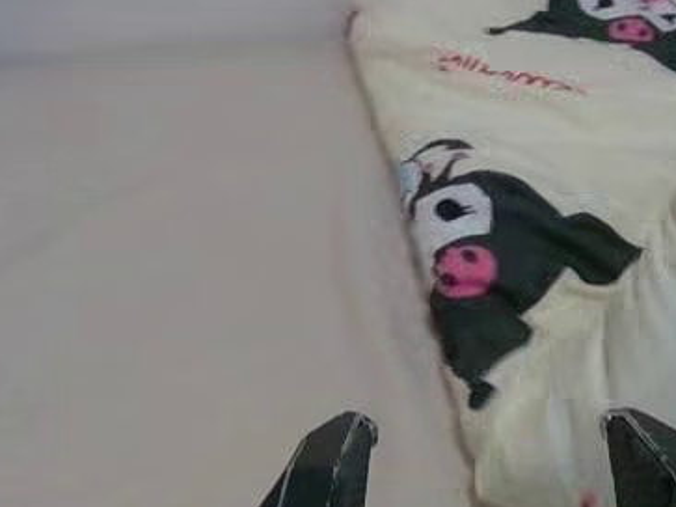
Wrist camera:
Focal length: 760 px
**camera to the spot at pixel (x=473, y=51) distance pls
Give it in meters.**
0.744m

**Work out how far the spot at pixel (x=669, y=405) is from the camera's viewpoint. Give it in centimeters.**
33.4cm

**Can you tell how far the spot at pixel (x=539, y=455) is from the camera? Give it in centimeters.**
36.1cm

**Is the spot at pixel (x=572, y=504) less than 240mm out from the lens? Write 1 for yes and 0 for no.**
0

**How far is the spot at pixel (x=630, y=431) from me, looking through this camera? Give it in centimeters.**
9.8cm

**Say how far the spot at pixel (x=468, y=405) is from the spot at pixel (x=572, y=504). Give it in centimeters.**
7.7cm

